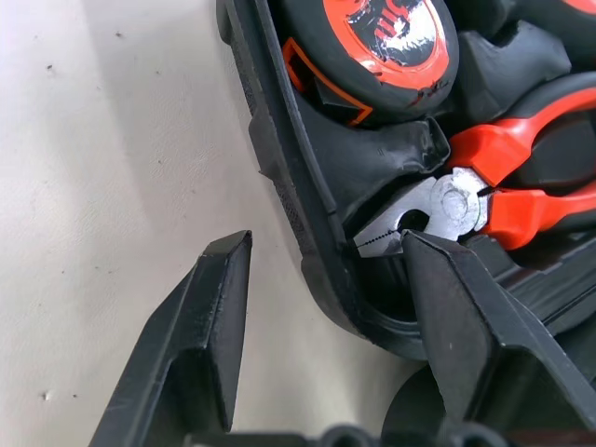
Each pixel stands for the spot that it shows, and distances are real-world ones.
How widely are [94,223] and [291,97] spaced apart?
65mm

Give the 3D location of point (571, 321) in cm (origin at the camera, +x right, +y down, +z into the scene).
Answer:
(9.0, 3.2, 11.8)

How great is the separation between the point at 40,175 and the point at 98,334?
0.046m

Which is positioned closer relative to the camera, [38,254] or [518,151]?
[38,254]

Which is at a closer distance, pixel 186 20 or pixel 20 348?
pixel 20 348

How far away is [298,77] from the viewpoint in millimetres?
106

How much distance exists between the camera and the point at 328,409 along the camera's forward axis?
11.6 cm

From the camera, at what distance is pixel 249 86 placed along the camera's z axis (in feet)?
0.336

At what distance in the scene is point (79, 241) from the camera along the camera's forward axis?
0.329 feet

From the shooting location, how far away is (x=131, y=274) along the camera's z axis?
0.103 meters

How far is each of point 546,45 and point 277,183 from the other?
11.5 centimetres

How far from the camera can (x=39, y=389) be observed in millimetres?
91

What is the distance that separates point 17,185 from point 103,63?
4.4 centimetres

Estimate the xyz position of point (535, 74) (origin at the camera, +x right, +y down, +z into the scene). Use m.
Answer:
(0.086, -0.054, 0.131)

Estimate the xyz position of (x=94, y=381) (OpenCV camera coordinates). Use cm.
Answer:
(-5.3, 4.2, 9.5)

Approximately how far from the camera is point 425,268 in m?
0.088

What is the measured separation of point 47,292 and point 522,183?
15.2cm

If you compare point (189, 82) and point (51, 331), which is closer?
point (51, 331)

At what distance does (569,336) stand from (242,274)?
0.112m

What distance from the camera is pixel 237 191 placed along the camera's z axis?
0.117 meters

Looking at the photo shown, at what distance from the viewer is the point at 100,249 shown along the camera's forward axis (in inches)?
4.01
